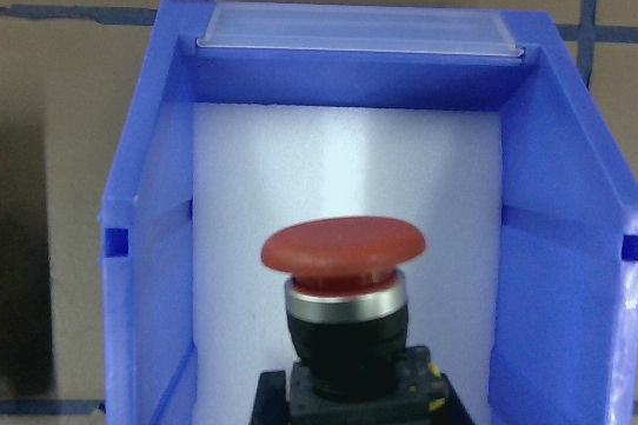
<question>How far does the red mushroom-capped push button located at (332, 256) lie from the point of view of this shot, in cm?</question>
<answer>It's roughly 14.0 cm from the lens.</answer>
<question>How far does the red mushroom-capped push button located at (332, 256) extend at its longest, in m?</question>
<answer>0.045 m end to end.</answer>
